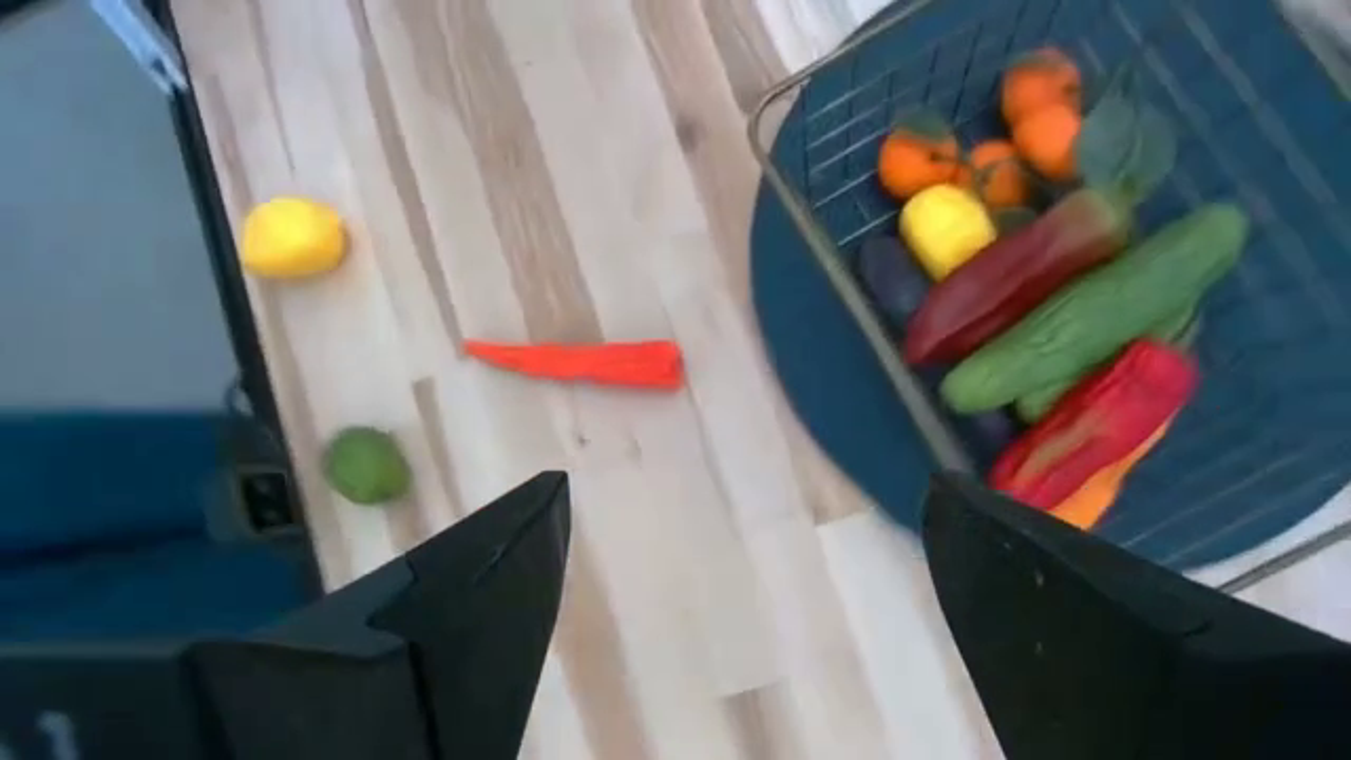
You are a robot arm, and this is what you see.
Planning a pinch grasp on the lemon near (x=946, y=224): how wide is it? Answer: 43 mm.
